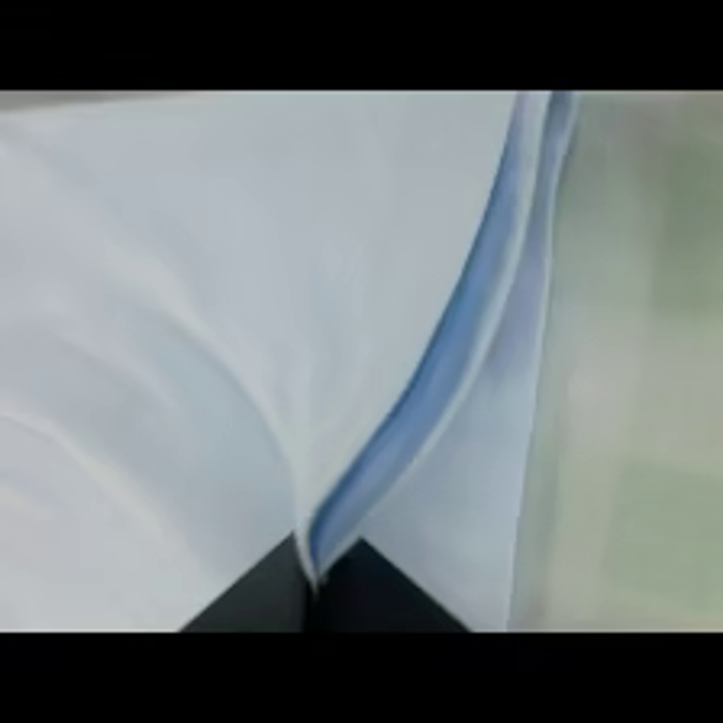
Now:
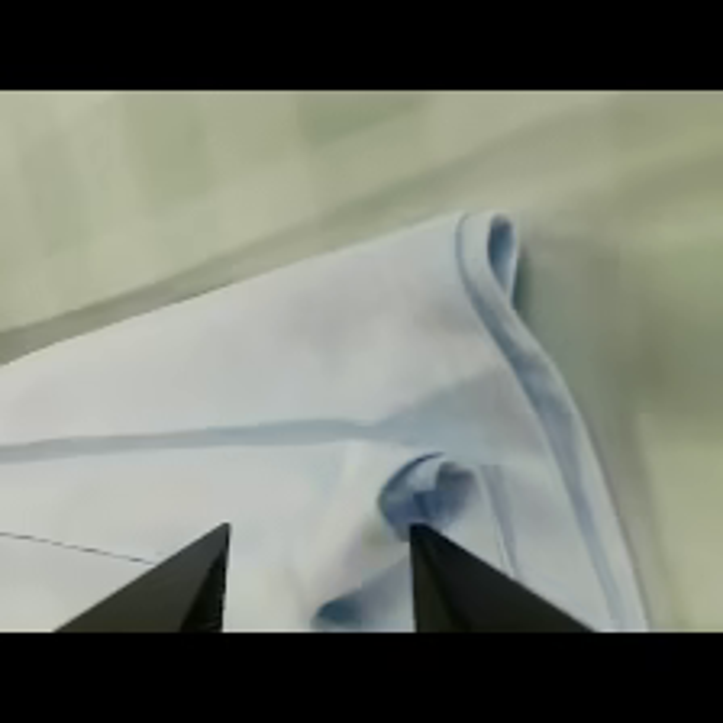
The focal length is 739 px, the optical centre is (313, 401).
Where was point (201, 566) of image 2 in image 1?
on the gripper
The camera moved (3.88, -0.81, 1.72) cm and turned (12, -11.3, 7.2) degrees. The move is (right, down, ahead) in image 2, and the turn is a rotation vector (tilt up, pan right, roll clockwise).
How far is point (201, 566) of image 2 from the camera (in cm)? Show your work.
Match in image 1: it moves with the camera, so can't triangulate
Depth: about 16.2 cm
